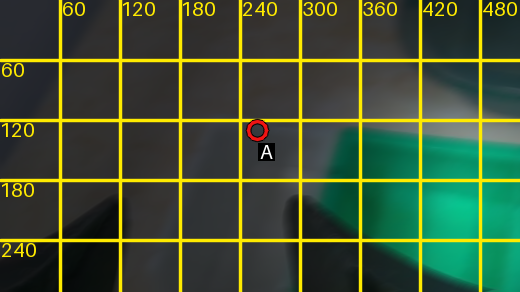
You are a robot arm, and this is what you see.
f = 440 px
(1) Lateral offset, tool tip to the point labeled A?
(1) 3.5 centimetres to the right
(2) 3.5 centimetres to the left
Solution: (1)
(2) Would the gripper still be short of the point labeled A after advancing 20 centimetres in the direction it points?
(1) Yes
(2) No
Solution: (2)
